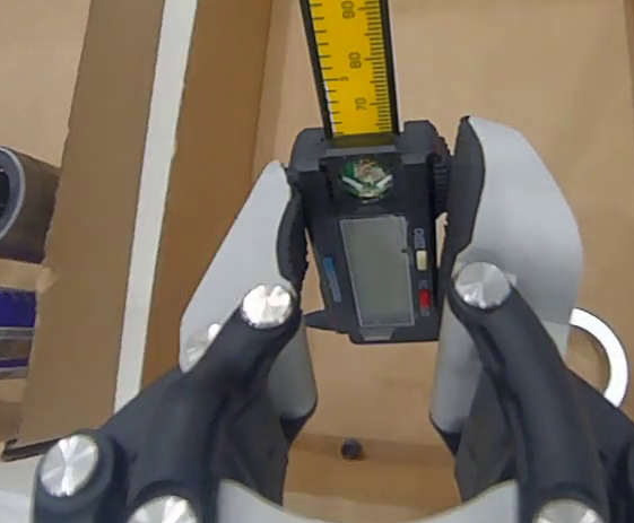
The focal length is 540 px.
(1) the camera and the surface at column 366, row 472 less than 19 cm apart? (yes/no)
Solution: No
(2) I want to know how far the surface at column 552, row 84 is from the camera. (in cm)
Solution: I'd say 25.0 cm.
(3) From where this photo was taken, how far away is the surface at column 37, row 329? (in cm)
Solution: Looks like 24.8 cm.
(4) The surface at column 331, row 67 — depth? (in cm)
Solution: It's roughly 9.6 cm from the lens.
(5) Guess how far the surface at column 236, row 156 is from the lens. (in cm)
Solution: The surface at column 236, row 156 sits about 28.3 cm away.
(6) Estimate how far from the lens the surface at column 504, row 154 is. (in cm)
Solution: I'd estimate 9.8 cm.
